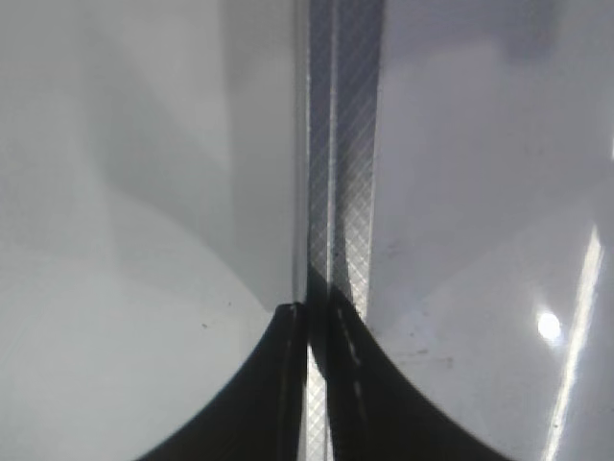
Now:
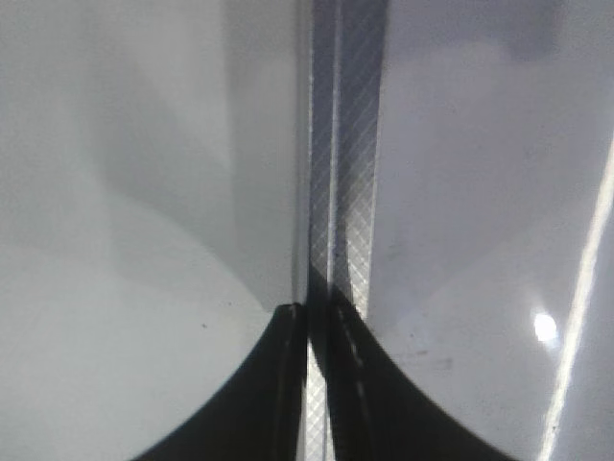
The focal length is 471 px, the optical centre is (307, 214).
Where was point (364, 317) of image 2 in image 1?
[363, 316]
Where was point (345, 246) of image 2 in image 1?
[344, 245]
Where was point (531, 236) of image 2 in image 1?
[534, 235]
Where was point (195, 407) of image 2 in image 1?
[196, 408]
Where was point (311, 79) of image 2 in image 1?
[310, 77]
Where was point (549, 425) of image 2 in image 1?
[551, 424]
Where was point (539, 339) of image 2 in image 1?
[542, 337]
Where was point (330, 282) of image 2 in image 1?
[329, 282]
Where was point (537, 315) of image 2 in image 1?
[539, 313]
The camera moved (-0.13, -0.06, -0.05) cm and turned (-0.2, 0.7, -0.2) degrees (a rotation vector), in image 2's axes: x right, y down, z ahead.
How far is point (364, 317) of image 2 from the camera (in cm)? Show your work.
In image 1: (363, 316)
Lens distortion: small
With the camera's turn undone = (363, 316) rotated by (0.2, -0.7, 0.2) degrees = (357, 314)
Disparity in x = 357 - 364 = -7 px, too small to triangulate
Depth ~ 12.7 cm
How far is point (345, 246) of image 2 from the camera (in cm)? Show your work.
In image 1: (344, 245)
Lens distortion: small
With the camera's turn undone = (344, 245) rotated by (0.2, -0.7, 0.2) degrees = (338, 243)
Disparity in x = 338 - 345 = -7 px, too small to triangulate
Depth ~ 11.9 cm
